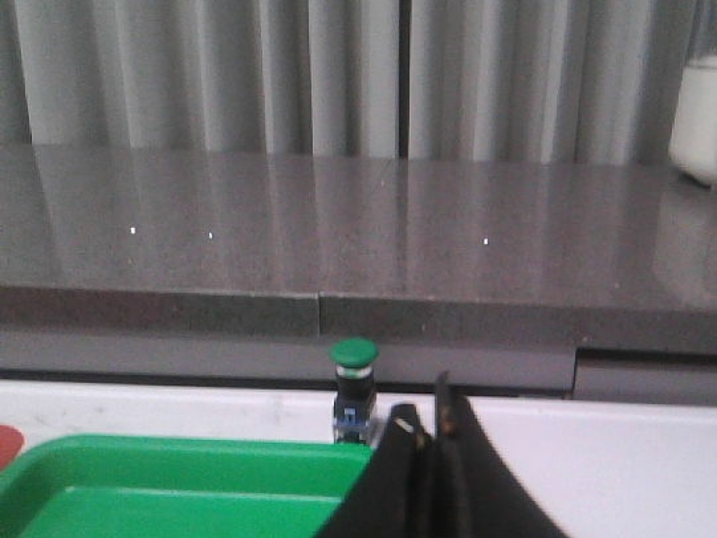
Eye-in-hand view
fingertip distance (the green button at (351, 353)): 394 millimetres
lateral correction for the green tray at (113, 520): Left
the green tray at (113, 520) height off gripper centerline, wrist view: 233 millimetres down
TCP to the green tray at (113, 520) along tool axis: 248 millimetres
